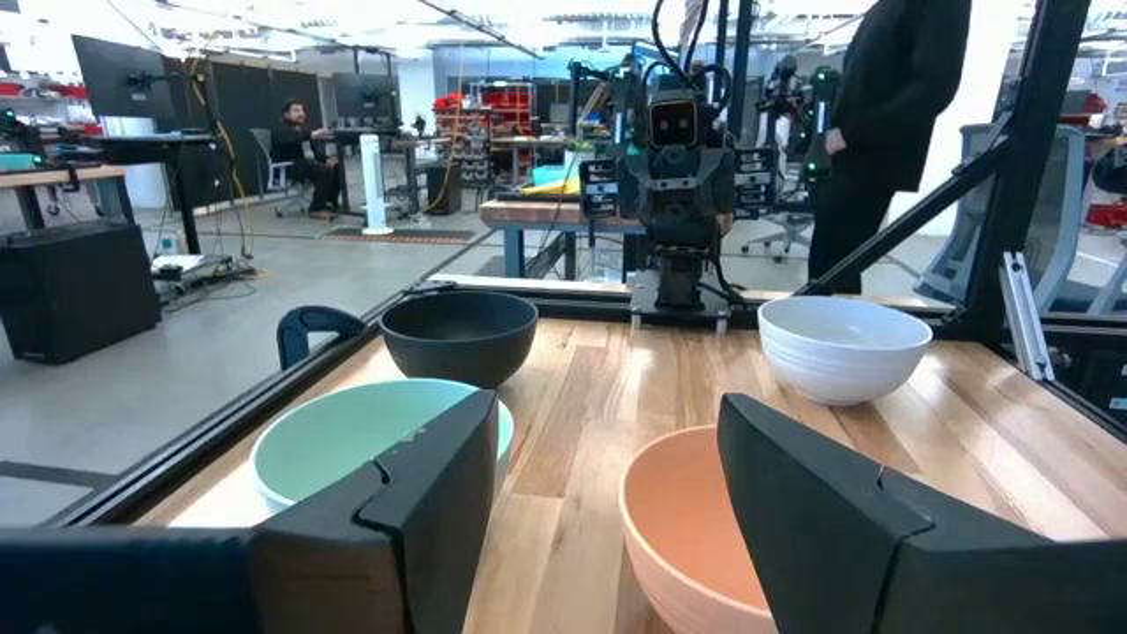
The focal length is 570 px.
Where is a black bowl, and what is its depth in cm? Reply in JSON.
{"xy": [444, 323], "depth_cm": 61.5}
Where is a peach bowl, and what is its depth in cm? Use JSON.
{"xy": [682, 509], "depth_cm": 33.2}
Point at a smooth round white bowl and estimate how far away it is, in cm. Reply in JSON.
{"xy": [842, 361], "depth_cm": 48.6}
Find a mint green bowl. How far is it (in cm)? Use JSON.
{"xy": [335, 432], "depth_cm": 38.5}
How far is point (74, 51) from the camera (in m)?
3.201
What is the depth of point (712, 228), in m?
0.692
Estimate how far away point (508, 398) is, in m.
0.551
